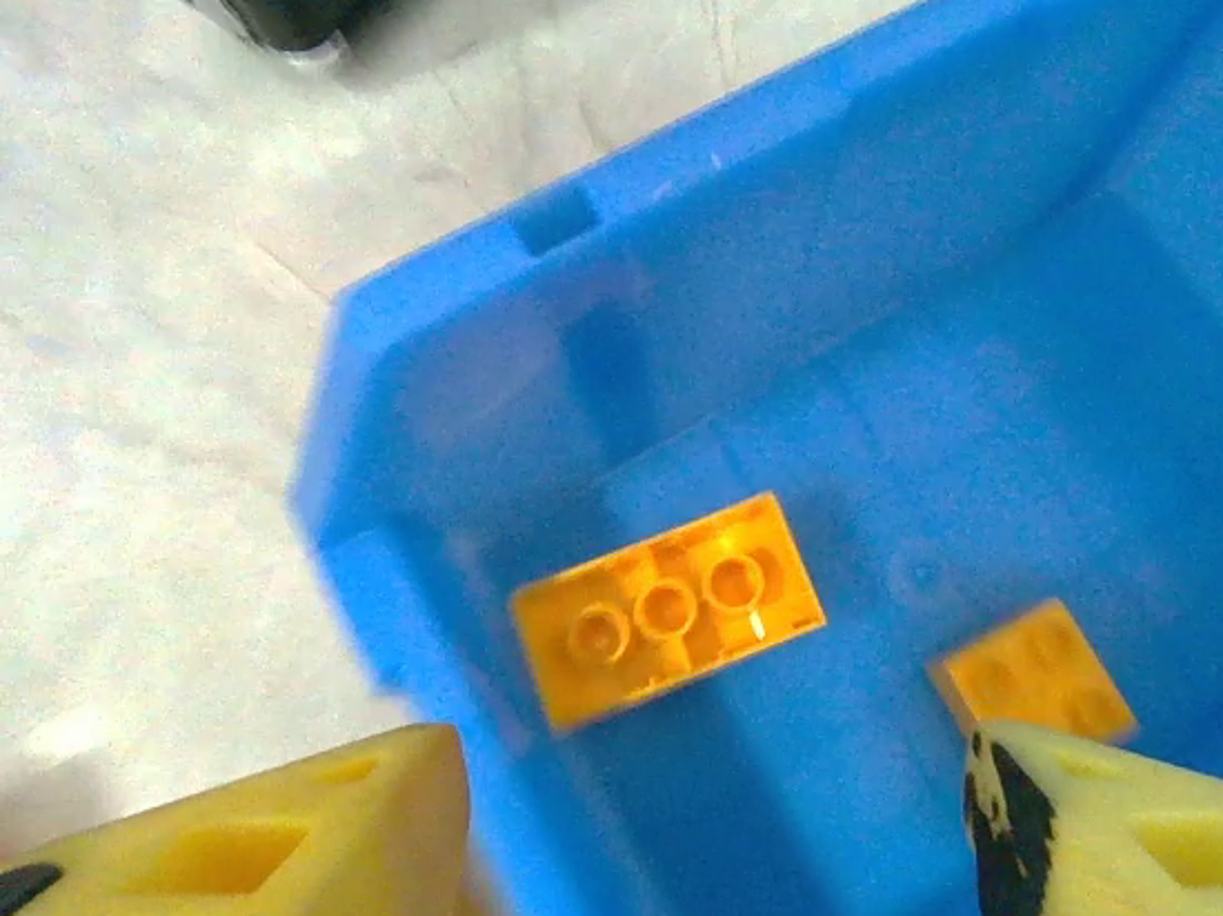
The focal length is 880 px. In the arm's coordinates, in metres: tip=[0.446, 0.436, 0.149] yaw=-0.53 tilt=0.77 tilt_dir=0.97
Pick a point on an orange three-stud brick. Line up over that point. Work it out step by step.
Orange three-stud brick: at (670, 612)
Where the gripper would land: (681, 741)
Error right in the image ≈ -0.004 m
Error up in the image ≈ 0.028 m
Image right, in the arm's axes = (cos(yaw), sin(yaw)) = (cos(-0.53), sin(-0.53)) = (0.863, -0.506)
Image up, in the arm's axes = (-sin(yaw), cos(yaw)) = (0.506, 0.863)
Move = error right · image right + error up · image up = -0.004 · (0.863, -0.506) + 0.028 · (0.506, 0.863) = (0.011, 0.026) m
Goal = tip + move = (0.446, 0.436) + (0.011, 0.026) = (0.457, 0.462) m
Length of the move = √(0.011² + 0.026²) = 0.028 m
Lined up before the move (within 0.02 m)? 0.028 ≥ 0.02, so no
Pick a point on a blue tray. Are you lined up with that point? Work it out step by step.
Blue tray: at (670, 196)
Where the gripper would land: (681, 741)
Error right in the image ≈ -0.005 m
Error up in the image ≈ 0.078 m
Image right, in the arm's axes = (cos(yaw), sin(yaw)) = (cos(-0.53), sin(-0.53)) = (0.863, -0.506)
Image up, in the arm's axes = (-sin(yaw), cos(yaw)) = (0.506, 0.863)
Move = error right · image right + error up · image up = -0.005 · (0.863, -0.506) + 0.078 · (0.506, 0.863) = (0.035, 0.070) m
Goal = tip + move = (0.446, 0.436) + (0.035, 0.070) = (0.481, 0.506) m
Length of the move = √(0.035² + 0.070²) = 0.078 m
Lined up (within 0.02 m)? 0.078 ≥ 0.02, so no
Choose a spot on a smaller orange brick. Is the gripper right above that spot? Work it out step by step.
Smaller orange brick: at (1028, 672)
Where the gripper would land: (681, 741)
Error right in the image ≈ 0.077 m
Error up in the image ≈ 0.015 m
Image right, in the arm's axes = (cos(yaw), sin(yaw)) = (cos(-0.53), sin(-0.53)) = (0.863, -0.506)
Image up, in the arm's axes = (-sin(yaw), cos(yaw)) = (0.506, 0.863)
Move = error right · image right + error up · image up = 0.077 · (0.863, -0.506) + 0.015 · (0.506, 0.863) = (0.074, -0.026) m
Goal = tip + move = (0.446, 0.436) + (0.074, -0.026) = (0.520, 0.410) m
Length of the move = √(0.074² + (-0.026)²) = 0.078 m
Lined up (within 0.02 m)? 0.078 ≥ 0.02, so no
